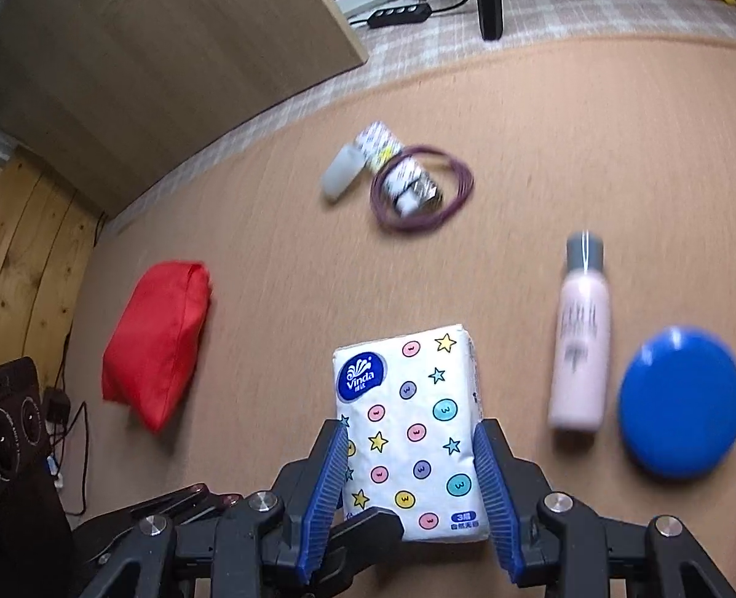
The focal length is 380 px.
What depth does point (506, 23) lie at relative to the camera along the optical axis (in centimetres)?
22.3

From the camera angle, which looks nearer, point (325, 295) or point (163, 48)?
point (325, 295)

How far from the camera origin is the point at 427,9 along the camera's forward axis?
274 mm

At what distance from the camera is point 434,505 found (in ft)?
0.346

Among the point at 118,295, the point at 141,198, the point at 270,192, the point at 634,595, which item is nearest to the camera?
the point at 634,595

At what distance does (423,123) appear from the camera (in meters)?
0.217

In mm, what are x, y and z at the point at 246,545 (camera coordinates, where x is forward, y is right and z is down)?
(61, -26, 48)

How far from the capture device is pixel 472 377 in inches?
4.85

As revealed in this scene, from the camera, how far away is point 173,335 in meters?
0.231

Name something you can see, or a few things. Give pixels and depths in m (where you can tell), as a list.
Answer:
- black power strip [400,15]: 0.287 m
- light wooden board [160,29]
- tan carpet [621,139]: 0.144 m

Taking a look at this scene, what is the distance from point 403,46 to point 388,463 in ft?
1.037

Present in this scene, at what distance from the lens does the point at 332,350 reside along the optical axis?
0.630 feet

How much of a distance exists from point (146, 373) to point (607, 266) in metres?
0.269

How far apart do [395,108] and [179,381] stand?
23.4 centimetres

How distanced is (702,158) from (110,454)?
531 millimetres

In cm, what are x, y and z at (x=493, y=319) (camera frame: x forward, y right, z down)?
(15.2, 5.2, 0.8)

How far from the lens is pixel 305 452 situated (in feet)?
0.590

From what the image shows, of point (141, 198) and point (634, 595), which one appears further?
point (141, 198)
